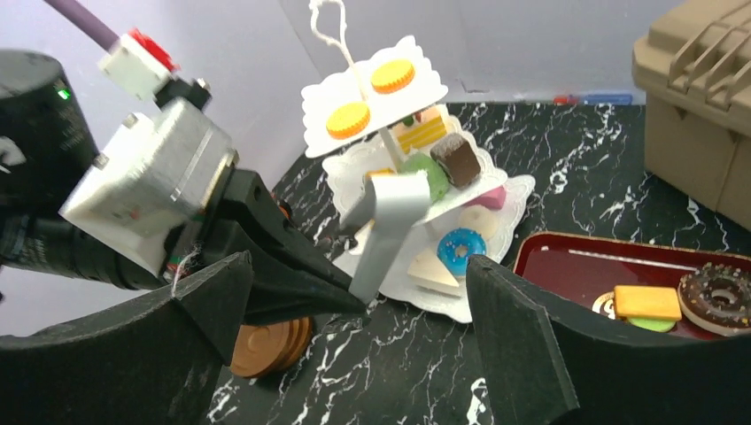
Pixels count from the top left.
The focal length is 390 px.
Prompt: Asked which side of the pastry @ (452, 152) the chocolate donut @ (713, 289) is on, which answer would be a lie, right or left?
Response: left

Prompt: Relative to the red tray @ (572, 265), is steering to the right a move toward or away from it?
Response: toward

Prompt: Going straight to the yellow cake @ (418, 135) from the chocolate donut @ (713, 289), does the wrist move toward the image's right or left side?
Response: left

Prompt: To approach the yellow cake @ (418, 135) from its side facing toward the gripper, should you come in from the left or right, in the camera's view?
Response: left

